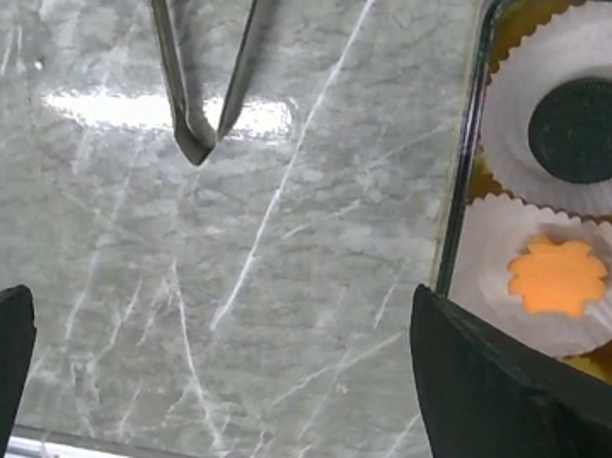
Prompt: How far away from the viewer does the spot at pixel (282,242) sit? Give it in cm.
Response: 35.7

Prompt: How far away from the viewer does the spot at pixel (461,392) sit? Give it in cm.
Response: 11.6

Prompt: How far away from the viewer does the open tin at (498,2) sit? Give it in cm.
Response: 25.1

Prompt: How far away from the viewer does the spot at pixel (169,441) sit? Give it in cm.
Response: 43.5

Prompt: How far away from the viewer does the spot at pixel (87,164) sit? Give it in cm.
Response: 35.4

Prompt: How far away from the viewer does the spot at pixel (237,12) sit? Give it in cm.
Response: 30.7

